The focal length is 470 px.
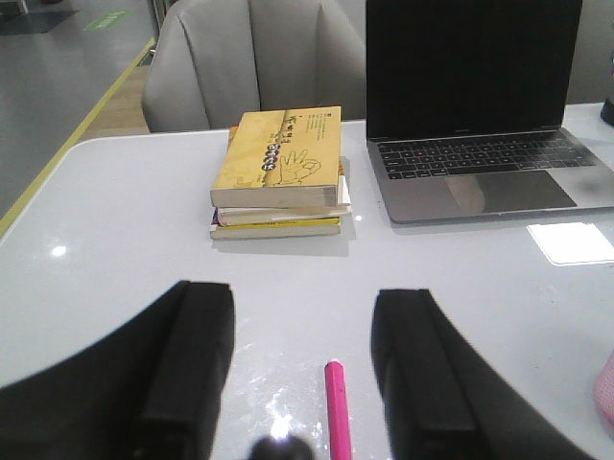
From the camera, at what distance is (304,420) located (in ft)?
1.219

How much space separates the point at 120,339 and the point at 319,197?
1.478 feet

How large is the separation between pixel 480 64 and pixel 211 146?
42.2cm

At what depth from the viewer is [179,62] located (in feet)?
3.136

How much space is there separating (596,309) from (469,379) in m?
0.443

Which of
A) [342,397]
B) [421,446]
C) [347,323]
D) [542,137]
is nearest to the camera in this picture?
[421,446]

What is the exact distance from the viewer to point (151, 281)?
508 mm

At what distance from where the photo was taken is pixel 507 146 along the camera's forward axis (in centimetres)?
68.5

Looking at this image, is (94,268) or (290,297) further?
(94,268)

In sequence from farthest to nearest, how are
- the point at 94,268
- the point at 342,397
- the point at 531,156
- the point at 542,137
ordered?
the point at 542,137, the point at 531,156, the point at 94,268, the point at 342,397

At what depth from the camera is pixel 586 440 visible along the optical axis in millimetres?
346

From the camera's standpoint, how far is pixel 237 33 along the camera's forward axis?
0.995 m

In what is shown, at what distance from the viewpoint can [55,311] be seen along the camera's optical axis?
0.480m

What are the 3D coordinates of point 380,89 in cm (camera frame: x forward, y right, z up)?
(68.9, 10.6, 17.4)

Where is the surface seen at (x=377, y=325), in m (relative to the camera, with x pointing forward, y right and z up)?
(0.107, 0.016, -0.026)

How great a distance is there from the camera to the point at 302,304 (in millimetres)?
470

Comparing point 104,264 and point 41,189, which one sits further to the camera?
point 41,189

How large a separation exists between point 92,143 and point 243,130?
11.65 inches

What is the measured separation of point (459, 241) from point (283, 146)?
243 mm

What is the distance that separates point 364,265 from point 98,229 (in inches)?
13.11

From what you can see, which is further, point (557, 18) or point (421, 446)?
point (557, 18)

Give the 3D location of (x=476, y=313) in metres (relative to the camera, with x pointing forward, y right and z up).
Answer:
(0.447, 0.159, -0.099)

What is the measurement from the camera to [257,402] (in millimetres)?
386
